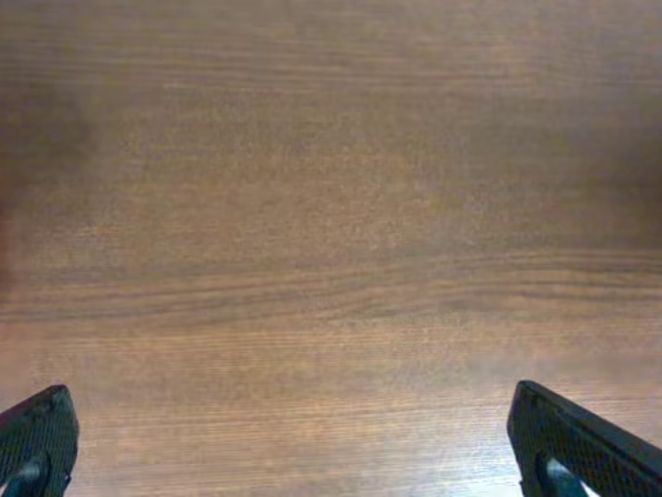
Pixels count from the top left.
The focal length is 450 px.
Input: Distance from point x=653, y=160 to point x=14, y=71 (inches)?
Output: 19.6 in
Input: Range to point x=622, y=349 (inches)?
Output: 13.2 in
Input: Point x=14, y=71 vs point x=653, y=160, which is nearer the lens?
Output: Point x=14, y=71
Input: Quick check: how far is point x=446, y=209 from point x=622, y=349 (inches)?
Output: 6.3 in
